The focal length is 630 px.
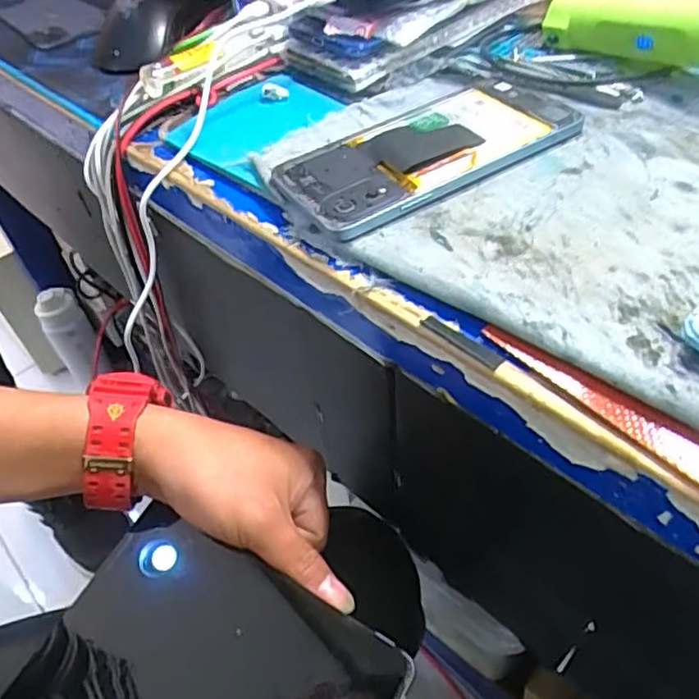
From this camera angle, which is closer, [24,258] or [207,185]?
[207,185]

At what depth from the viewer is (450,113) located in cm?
36.1

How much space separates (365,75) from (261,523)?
0.290 metres

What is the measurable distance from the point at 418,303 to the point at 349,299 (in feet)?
0.116

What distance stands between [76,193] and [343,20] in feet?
0.949

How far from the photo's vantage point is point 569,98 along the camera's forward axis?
1.201 feet

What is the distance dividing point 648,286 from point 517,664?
617 mm

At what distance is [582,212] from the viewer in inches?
11.89

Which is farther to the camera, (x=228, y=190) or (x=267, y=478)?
(x=228, y=190)

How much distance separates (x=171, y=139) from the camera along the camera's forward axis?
1.326 feet

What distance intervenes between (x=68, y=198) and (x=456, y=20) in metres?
0.383

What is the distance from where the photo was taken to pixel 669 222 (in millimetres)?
284

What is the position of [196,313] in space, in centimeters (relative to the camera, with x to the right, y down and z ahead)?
(-13.2, -3.1, 53.9)

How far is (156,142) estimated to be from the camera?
41.4cm

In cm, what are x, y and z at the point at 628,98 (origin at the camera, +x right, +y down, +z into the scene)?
(16.4, -14.7, 36.7)

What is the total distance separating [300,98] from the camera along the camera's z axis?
1.407 ft

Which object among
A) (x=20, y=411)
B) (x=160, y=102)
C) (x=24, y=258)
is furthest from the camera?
(x=24, y=258)

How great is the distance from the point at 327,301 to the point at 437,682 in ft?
2.544

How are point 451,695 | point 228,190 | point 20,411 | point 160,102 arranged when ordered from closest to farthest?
point 20,411 → point 228,190 → point 160,102 → point 451,695

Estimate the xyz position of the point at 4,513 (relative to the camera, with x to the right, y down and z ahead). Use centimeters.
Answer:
(-68.5, 32.6, 124.4)

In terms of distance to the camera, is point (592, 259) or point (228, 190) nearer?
point (592, 259)

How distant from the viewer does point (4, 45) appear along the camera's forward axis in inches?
22.48

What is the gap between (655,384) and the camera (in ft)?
0.720
